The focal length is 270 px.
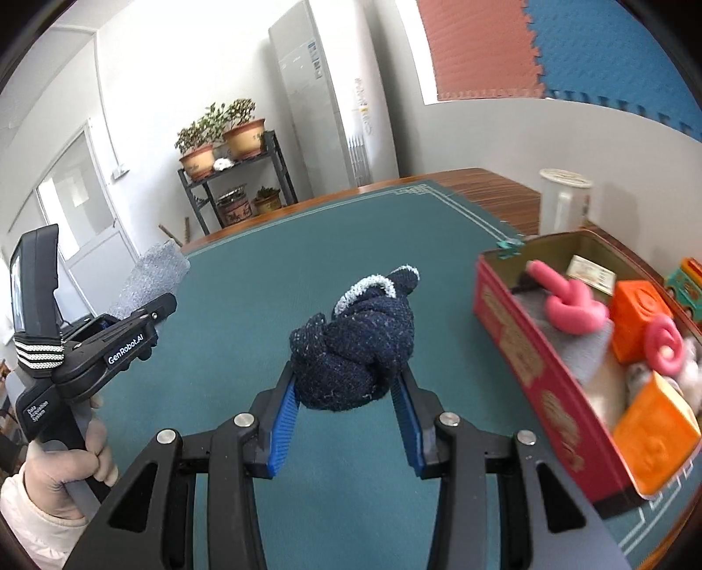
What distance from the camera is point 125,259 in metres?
1.71

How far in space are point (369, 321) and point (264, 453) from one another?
63 millimetres

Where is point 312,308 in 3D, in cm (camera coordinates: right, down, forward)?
(-3.9, 1.1, 31.5)

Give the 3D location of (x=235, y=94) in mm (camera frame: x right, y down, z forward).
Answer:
(-715, -1334, 1264)

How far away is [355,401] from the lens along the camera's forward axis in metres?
0.10

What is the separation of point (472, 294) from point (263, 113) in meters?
1.76

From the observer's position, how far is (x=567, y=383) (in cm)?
10.7

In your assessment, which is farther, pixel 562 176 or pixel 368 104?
pixel 368 104

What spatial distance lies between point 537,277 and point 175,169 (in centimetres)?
211.1

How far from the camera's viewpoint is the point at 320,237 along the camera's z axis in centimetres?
47.3

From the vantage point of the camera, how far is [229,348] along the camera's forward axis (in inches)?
11.43

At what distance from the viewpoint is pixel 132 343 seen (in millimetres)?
129

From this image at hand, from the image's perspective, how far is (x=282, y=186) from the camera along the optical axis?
1.40 meters

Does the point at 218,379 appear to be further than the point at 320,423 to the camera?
Yes

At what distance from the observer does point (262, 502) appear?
0.15 m

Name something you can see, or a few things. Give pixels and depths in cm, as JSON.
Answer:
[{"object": "red tin box", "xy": [527, 351], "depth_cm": 15.2}, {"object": "white jug", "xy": [564, 202], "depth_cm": 23.6}, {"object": "knotted navy sock", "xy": [356, 351], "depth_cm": 9.9}]

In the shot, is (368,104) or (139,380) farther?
(368,104)

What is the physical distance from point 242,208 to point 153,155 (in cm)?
93.4
